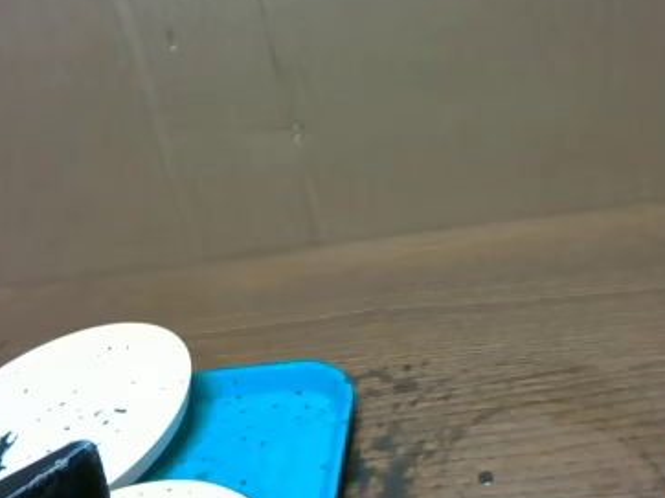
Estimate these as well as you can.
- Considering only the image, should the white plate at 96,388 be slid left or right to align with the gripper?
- right
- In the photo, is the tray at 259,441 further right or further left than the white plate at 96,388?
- right
